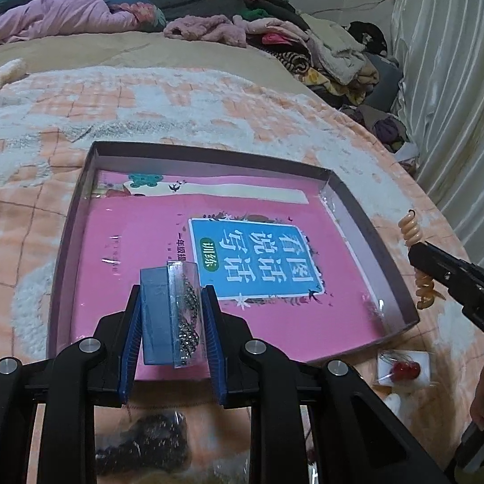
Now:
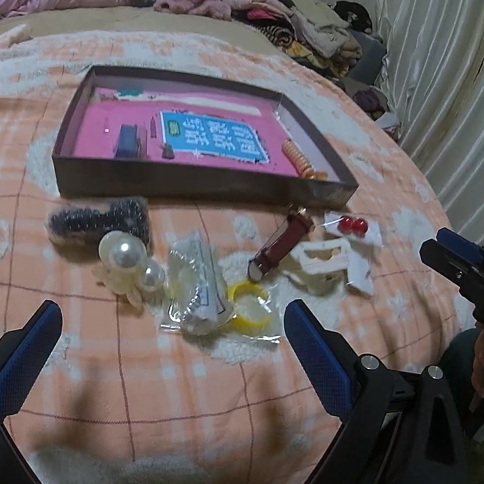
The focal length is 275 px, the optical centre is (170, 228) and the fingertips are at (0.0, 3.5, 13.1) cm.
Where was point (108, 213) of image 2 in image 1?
[137, 446]
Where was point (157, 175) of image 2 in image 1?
[200, 378]
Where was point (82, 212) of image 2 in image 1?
[104, 453]
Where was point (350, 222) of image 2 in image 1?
[405, 369]
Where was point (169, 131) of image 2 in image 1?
[203, 263]
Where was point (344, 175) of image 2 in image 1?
[405, 304]
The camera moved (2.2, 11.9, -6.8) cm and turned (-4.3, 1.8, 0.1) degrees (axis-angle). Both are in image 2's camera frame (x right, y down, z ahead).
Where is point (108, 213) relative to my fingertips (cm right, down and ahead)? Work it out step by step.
In image 1: (137, 446)
Lens distortion: too large to triangulate
Estimated depth ~ 18.3 cm
Right of the camera = (x - centre x) * depth / focal length = (108 - 170) * 18.3 / 275 = -4.1 cm
Down from the camera = (y - centre y) * depth / focal length = (213 - 228) * 18.3 / 275 = -1.0 cm
Offset = (right, down, depth) - fingertips = (-4.1, -1.0, 18.3) - (0.0, 3.5, 13.1) = (-4.1, -4.5, 5.2) cm
Between the fingers? no
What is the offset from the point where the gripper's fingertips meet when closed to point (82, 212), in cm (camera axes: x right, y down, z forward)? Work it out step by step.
In image 1: (104, 453)
Lens distortion: too large to triangulate
Estimated depth ~ 17.6 cm
Right of the camera ~ -5.9 cm
Down from the camera ~ -1.1 cm
Offset = (right, down, depth) - fingertips = (-5.9, -1.1, 17.6) - (0.0, 3.5, 13.1) = (-5.9, -4.6, 4.5) cm
Between the fingers? no
